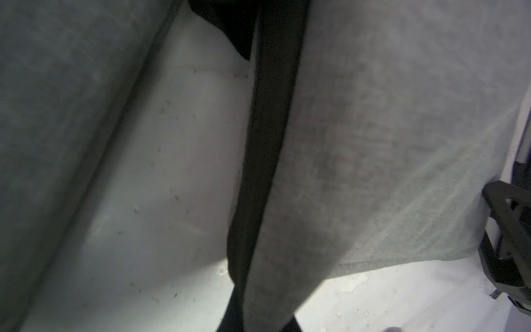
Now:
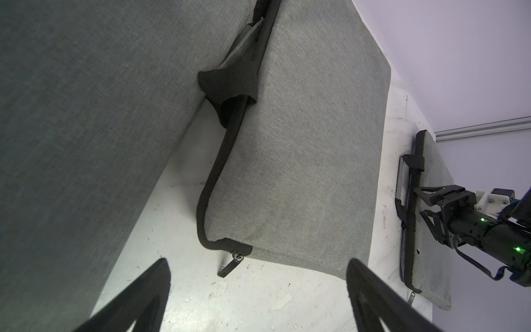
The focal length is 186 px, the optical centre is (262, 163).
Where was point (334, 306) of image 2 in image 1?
[414, 291]
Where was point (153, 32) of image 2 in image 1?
out of view
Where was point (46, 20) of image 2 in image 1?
out of view
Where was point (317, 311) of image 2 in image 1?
[395, 296]
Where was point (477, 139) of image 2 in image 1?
out of view
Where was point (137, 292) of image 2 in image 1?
on the gripper
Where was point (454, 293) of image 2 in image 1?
out of view
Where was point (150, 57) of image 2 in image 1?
out of view
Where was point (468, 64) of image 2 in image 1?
out of view
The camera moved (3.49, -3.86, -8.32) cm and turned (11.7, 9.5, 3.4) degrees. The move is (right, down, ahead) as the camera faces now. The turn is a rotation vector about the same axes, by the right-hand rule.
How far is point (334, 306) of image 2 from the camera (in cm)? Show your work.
Match in image 1: (414, 291)
Lens distortion: small, but non-square pixels can throw off triangulation
Depth by eye: about 28.5 cm
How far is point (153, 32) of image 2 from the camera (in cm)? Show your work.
Match in image 1: out of view, so can't triangulate
Depth by eye: about 13.9 cm
